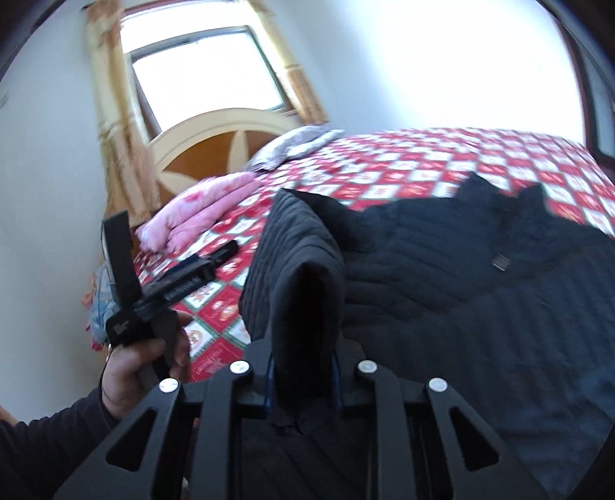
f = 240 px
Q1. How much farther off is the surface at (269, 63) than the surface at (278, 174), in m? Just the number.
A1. 0.38

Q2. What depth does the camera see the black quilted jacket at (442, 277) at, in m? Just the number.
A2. 0.22

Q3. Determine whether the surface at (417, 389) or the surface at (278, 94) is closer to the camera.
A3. surface at (417, 389)

